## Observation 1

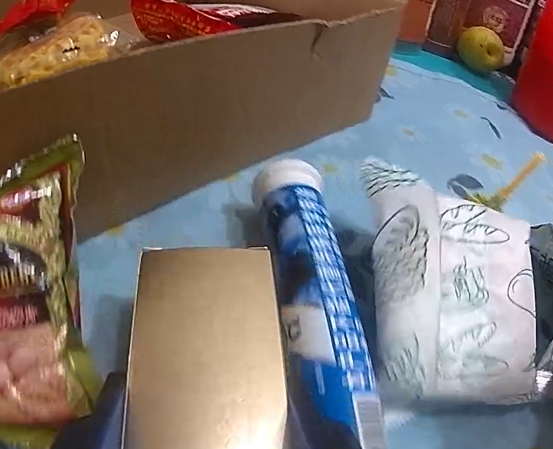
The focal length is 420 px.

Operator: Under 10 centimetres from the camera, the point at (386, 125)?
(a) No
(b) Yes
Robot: (a) No
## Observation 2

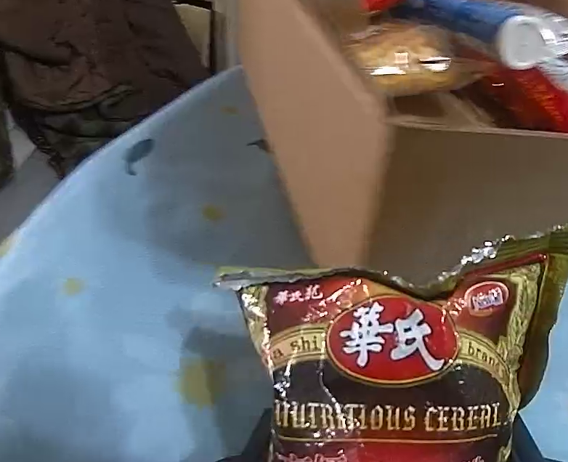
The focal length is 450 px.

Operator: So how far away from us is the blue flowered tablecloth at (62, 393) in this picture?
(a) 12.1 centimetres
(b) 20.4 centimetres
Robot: (a) 12.1 centimetres
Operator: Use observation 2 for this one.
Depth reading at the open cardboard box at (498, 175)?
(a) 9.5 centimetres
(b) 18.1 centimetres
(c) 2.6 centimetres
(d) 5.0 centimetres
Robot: (a) 9.5 centimetres
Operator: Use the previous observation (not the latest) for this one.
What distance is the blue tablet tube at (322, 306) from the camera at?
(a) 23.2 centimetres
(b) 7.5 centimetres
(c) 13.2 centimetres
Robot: (c) 13.2 centimetres
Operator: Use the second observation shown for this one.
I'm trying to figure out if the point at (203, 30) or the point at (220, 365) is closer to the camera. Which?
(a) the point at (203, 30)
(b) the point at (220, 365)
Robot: (b) the point at (220, 365)
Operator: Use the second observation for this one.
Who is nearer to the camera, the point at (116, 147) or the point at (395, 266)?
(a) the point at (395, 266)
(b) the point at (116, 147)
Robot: (a) the point at (395, 266)
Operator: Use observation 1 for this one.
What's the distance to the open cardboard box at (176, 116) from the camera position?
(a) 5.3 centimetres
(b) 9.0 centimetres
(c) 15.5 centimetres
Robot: (c) 15.5 centimetres
